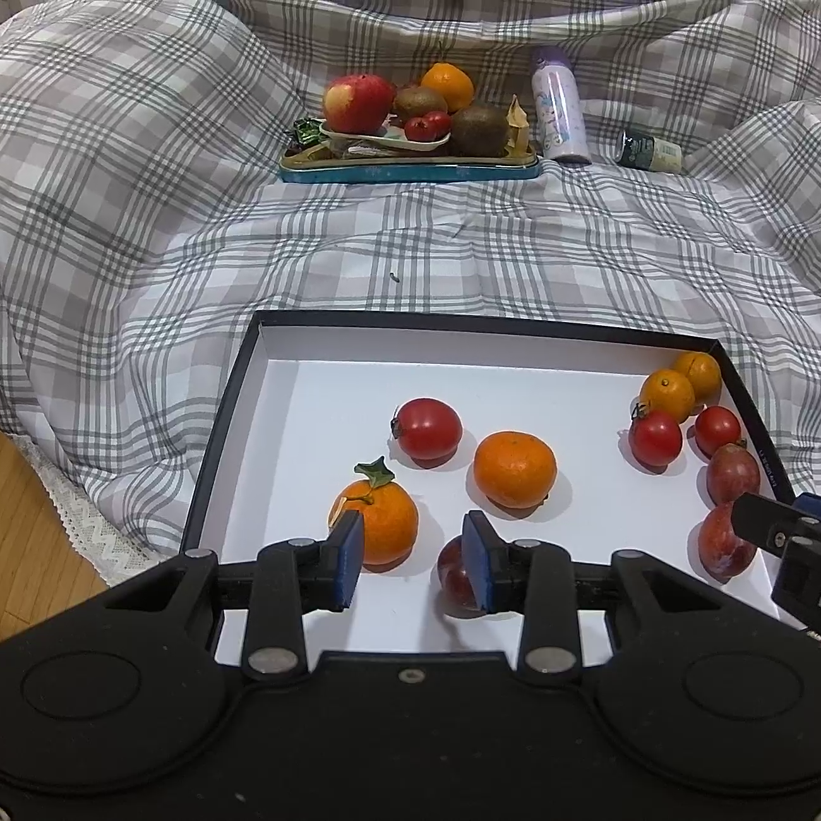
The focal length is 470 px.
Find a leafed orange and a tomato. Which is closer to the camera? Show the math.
Leafed orange: at (382, 521), depth ≈ 20.2 cm
Tomato: at (429, 429), depth ≈ 24.7 cm
Depths: 20.2 < 24.7
Answer: leafed orange
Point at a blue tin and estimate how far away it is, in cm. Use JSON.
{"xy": [410, 168], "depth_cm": 46.5}
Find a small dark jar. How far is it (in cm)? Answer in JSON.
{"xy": [649, 150], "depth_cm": 52.9}
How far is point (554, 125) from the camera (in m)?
0.505
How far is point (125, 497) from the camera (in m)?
0.298
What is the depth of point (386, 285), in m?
0.360
